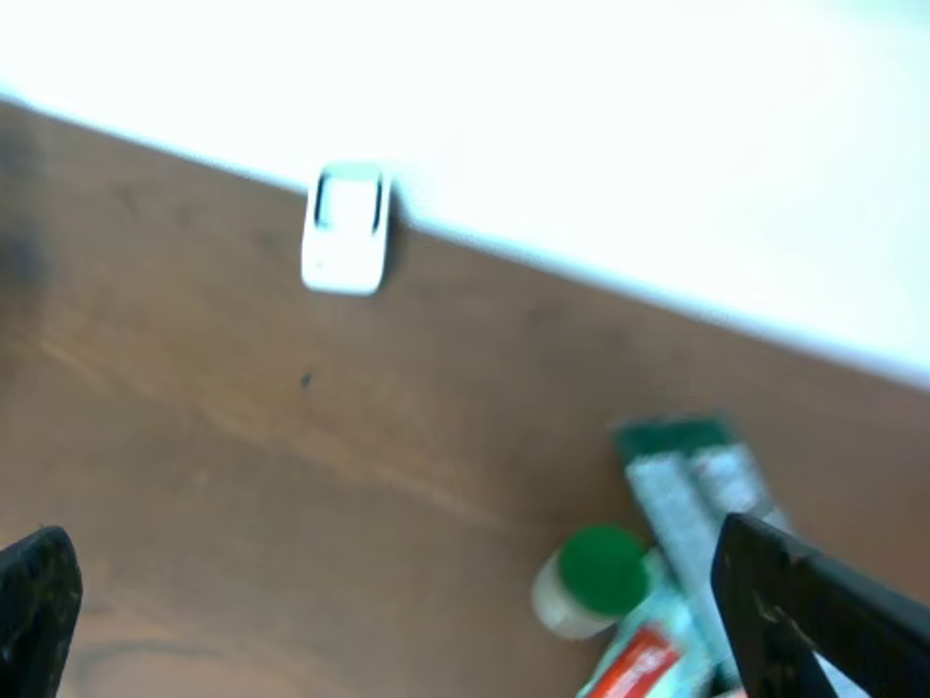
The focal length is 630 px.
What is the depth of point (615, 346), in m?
0.693
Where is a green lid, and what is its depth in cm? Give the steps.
Location: (603, 572)
Endpoints: (558, 571), (646, 571)
Size in the image = 646 - 558 = 88 px
Physical size ≈ 6.5 cm
Distance from the camera = focal length * physical size / size in the image = 630 * 6.5 / 88 = 46.5 cm
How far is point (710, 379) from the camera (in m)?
0.675
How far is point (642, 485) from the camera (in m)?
0.565
